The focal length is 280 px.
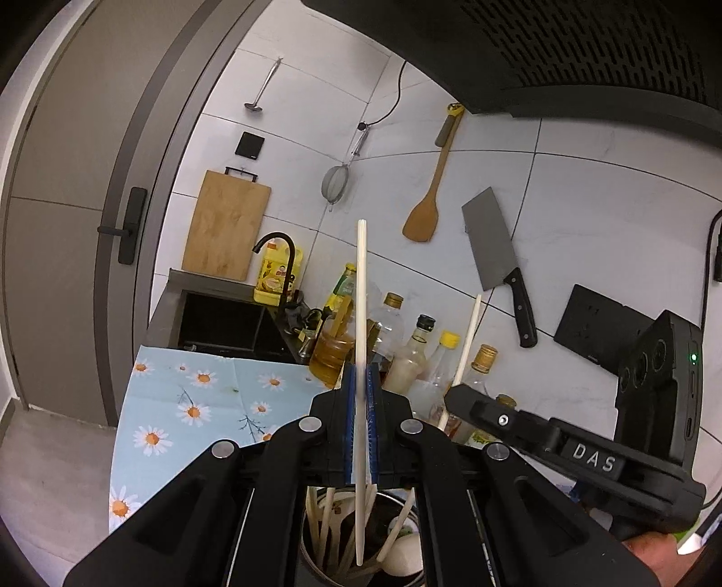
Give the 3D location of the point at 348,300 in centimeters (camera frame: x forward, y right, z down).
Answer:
(60.8, -3.1, -0.4)

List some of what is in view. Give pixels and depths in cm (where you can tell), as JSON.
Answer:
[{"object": "dark round utensil holder", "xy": [311, 568]}, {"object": "white spoon", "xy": [403, 553]}, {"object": "range hood", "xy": [563, 49]}, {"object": "wooden spatula", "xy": [427, 211], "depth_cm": 58.9}, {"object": "sink", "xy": [221, 323], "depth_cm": 91.9}, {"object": "cleaver", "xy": [494, 252], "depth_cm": 43.6}]

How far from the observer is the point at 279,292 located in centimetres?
100.3

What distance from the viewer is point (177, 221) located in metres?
0.799

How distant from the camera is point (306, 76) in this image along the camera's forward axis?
0.800 metres

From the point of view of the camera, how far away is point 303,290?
1.103 meters

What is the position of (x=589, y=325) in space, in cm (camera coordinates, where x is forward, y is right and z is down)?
(29.0, 31.3, 3.2)

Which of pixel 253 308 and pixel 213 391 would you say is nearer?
pixel 213 391

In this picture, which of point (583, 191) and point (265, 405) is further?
point (265, 405)

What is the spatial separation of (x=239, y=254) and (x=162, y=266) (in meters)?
0.310

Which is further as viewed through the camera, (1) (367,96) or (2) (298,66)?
(1) (367,96)

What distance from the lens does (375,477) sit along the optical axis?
0.222 feet

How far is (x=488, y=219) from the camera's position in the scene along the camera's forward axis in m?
0.451

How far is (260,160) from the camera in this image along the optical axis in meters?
0.866

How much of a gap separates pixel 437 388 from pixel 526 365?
152 mm

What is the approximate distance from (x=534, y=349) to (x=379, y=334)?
0.295m

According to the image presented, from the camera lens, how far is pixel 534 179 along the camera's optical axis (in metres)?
0.388

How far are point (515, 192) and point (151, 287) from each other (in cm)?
115.4
